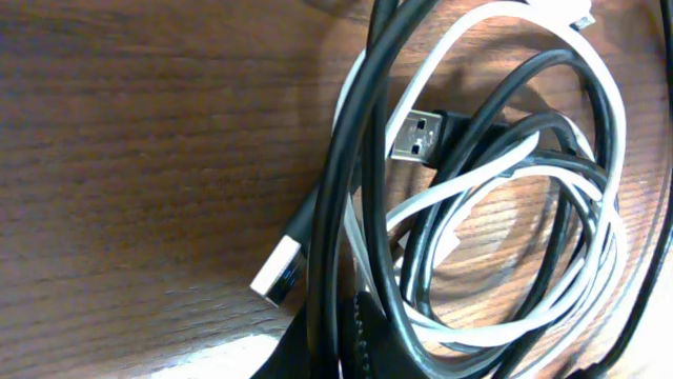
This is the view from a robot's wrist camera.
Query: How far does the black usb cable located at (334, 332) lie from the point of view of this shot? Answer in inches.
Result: 2.9 inches
